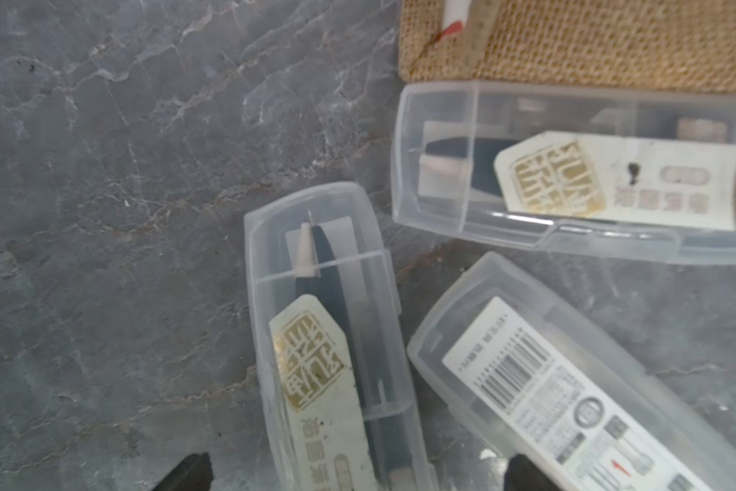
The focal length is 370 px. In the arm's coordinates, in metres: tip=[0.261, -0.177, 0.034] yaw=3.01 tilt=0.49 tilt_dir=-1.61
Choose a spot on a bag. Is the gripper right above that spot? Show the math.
Bag: at (630, 16)
Spot straight below the gripper: (360, 444)
Error right in the image ≈ 0.075 m
Error up in the image ≈ 0.112 m
Image right, in the arm's axes = (cos(yaw), sin(yaw)) = (cos(3.01), sin(3.01)) = (-0.991, 0.131)
Image up, in the arm's axes = (-sin(yaw), cos(yaw)) = (-0.131, -0.991)
Move = error right × image right + error up × image up = 0.075 × (-0.991, 0.131) + 0.112 × (-0.131, -0.991) = (-0.089, -0.101) m
New position = tip + move = (0.261, -0.177) + (-0.089, -0.101) = (0.172, -0.278) m
Length of the move = √((-0.089)² + (-0.101)²) = 0.135 m
Lined up (within 0.02 m)? 0.135 ≥ 0.02, so no
